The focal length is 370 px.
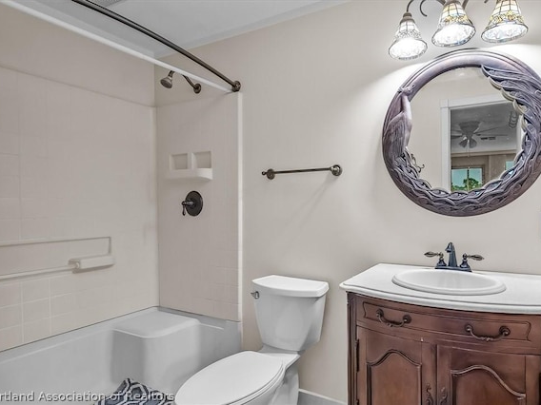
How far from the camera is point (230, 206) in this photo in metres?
2.44

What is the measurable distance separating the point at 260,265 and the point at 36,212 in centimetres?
133

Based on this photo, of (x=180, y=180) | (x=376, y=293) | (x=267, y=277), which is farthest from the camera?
(x=180, y=180)

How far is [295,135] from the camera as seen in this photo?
7.23ft

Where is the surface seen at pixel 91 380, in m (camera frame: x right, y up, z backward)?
(-1.09, -1.09, -2.26)

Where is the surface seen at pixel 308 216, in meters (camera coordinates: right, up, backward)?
(0.22, -0.08, -2.16)

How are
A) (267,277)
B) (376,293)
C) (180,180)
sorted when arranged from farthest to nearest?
1. (180,180)
2. (267,277)
3. (376,293)

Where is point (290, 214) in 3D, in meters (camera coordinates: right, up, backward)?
(0.12, -0.07, -2.22)

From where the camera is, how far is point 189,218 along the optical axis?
2.63m

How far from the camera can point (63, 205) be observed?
7.33 ft

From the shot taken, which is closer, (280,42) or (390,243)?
(390,243)

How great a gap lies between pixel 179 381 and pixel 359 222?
153cm

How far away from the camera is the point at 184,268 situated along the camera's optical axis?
266 cm

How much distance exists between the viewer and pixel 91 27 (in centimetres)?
244

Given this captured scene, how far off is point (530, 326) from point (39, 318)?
2.35 meters

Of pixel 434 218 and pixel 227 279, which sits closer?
pixel 434 218

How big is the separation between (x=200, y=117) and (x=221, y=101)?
0.70ft

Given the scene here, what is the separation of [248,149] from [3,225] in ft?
4.66

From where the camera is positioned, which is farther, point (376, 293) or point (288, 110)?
point (288, 110)

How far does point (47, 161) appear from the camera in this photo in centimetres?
217

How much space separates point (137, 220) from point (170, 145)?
0.60 metres

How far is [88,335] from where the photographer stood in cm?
227

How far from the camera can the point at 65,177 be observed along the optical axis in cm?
225
